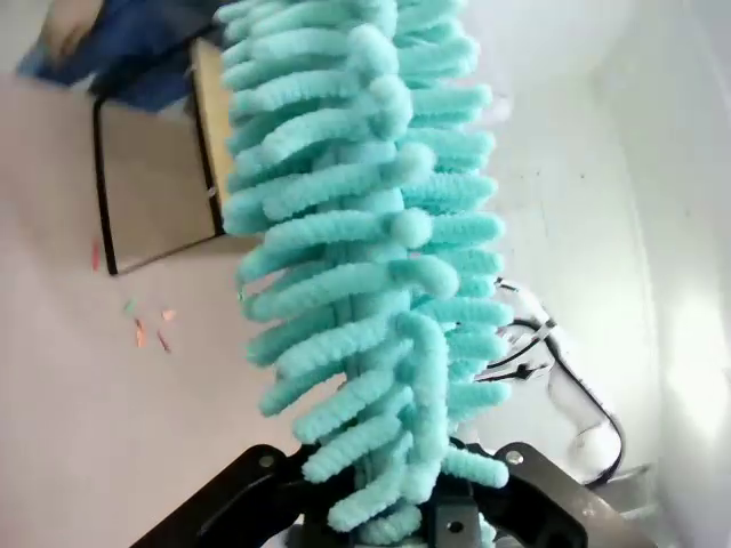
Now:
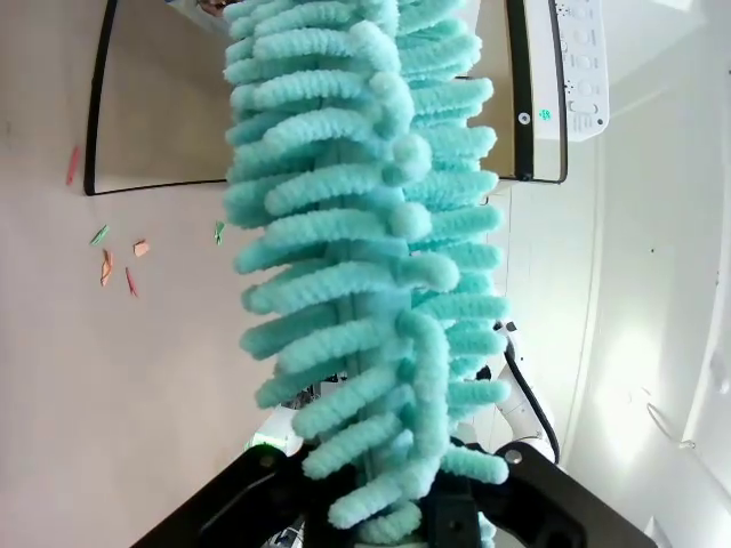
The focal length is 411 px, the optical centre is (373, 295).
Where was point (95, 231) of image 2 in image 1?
[123, 304]
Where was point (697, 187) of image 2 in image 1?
[710, 138]
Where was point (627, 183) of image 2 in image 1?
[647, 155]
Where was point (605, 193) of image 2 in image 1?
[631, 172]
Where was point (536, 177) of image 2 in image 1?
hidden
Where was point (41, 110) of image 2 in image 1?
[58, 215]
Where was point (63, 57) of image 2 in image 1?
[66, 171]
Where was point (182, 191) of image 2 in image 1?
[198, 261]
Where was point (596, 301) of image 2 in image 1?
[650, 282]
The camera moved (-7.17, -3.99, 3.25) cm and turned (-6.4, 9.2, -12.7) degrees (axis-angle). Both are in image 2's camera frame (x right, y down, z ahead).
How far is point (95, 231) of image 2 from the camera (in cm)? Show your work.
Match in image 1: (123, 304)
Lens distortion: too large to triangulate
Depth by eye ≈ 30.5 cm
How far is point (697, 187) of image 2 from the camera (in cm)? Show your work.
Match in image 1: (710, 138)
Lens distortion: too large to triangulate
Depth by eye ≈ 149.9 cm
